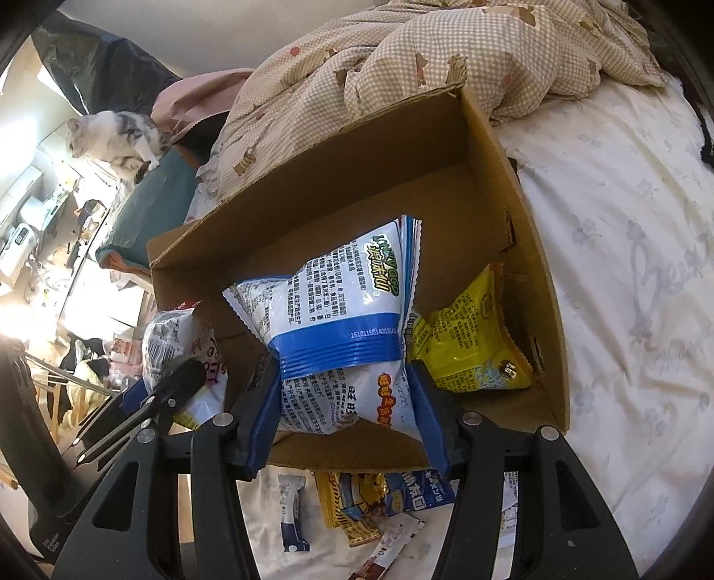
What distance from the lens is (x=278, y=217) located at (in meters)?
0.211

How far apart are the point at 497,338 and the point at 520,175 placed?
18.5 centimetres

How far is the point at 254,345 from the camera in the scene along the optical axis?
295 mm

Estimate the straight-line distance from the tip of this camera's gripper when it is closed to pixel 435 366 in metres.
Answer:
0.058

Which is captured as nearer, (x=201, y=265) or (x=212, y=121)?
(x=201, y=265)

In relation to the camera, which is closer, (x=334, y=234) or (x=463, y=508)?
(x=463, y=508)

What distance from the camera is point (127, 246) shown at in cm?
41.6

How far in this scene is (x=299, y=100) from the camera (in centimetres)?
39.1

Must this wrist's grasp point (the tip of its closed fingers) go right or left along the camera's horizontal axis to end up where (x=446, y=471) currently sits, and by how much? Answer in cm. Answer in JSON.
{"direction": "right", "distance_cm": 2.6}

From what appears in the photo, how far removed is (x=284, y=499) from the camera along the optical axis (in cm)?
21.3

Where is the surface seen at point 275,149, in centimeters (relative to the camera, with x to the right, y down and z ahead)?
(-12.9, -27.0, 44.2)

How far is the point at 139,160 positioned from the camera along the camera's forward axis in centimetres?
51.8

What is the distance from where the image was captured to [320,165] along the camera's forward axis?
0.488 ft

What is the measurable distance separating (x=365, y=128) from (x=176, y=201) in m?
0.670

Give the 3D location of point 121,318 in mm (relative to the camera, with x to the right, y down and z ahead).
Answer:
(-2068, 205, 1907)

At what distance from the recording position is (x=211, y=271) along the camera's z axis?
27.2cm

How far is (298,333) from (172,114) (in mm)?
924

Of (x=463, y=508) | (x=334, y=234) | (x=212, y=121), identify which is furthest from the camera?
(x=212, y=121)

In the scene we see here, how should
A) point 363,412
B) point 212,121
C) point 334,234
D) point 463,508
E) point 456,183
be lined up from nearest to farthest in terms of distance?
point 463,508
point 363,412
point 456,183
point 334,234
point 212,121

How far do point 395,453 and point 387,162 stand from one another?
18.4 cm

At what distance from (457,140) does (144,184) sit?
0.683 m

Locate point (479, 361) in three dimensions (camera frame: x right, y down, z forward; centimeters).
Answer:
(7.9, 3.8, 14.6)

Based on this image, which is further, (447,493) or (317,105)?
(317,105)

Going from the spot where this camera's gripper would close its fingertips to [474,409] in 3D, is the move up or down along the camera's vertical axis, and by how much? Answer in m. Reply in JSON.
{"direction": "down", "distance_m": 0.037}

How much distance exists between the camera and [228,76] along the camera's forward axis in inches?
26.23

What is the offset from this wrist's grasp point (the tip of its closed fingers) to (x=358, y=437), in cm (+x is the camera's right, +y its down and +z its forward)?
(0.8, 6.4, 4.9)

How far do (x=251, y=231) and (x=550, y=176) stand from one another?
0.295 metres
